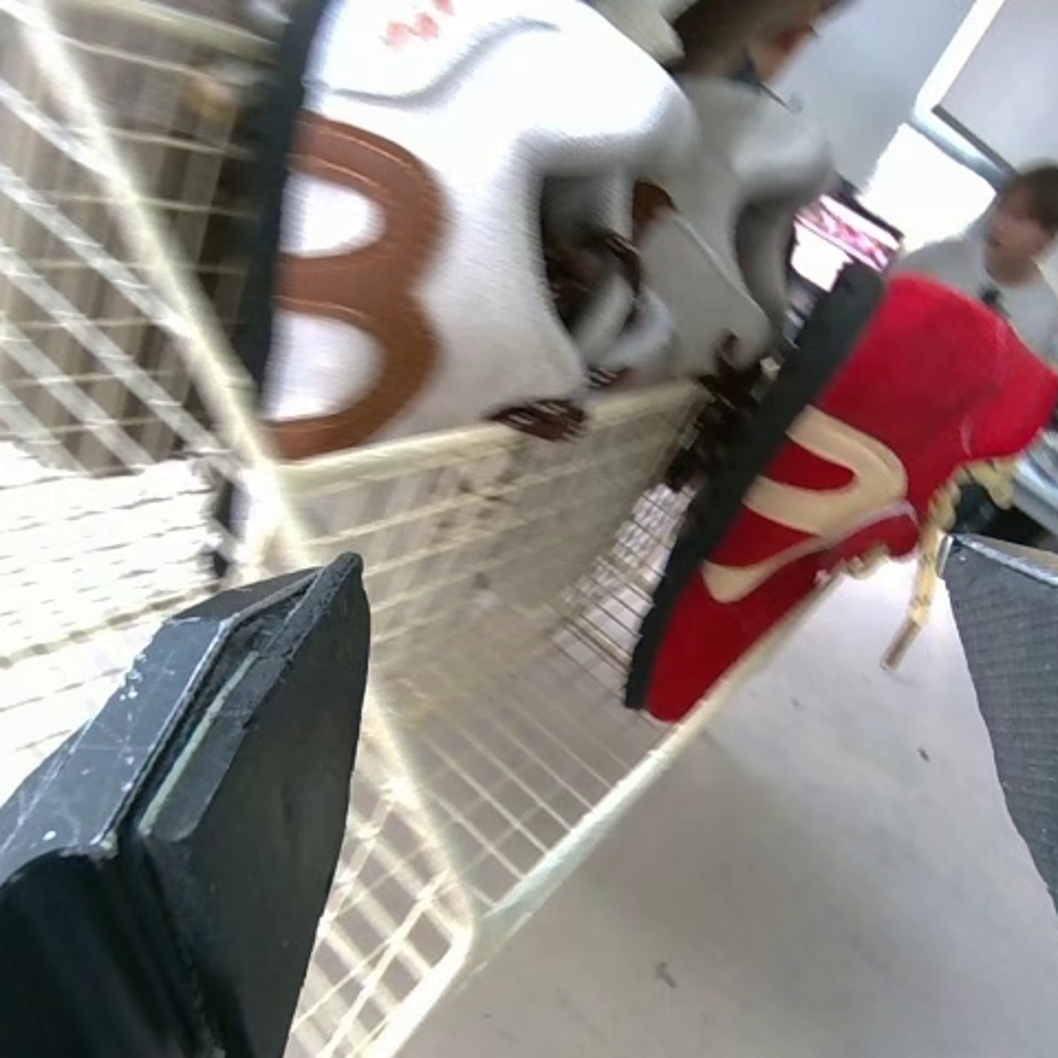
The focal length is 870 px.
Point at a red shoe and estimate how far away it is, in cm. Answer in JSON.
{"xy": [838, 483], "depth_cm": 24.1}
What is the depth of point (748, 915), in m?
0.297
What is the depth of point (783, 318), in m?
0.256
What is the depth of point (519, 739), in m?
0.309
